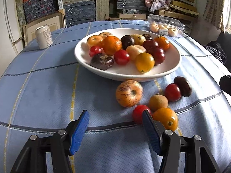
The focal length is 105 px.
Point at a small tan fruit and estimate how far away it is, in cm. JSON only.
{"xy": [158, 103], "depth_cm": 14.0}
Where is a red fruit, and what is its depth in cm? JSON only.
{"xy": [172, 92], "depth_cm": 15.3}
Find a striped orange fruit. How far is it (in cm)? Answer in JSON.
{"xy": [129, 93], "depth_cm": 14.1}
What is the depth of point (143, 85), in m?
0.190
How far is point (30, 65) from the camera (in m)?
0.247
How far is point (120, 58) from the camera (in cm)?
19.9
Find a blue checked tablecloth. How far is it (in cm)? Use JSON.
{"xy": [39, 91], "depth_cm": 17.9}
